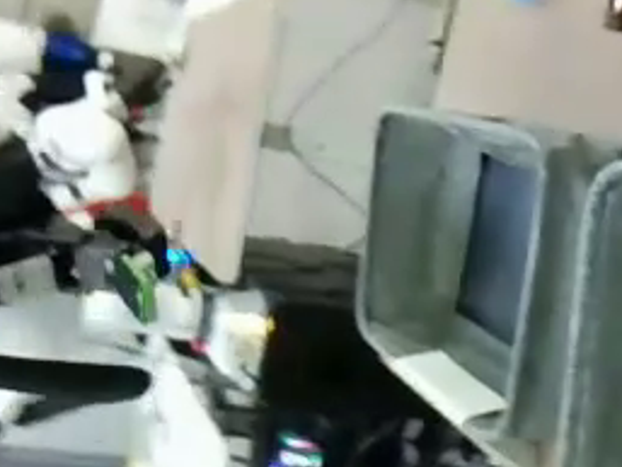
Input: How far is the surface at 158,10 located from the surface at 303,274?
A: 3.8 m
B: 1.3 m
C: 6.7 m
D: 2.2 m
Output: A
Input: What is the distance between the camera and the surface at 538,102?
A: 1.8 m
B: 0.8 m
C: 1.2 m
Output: B
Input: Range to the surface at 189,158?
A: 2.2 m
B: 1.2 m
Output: A
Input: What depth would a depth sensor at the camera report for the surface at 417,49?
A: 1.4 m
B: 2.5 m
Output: B
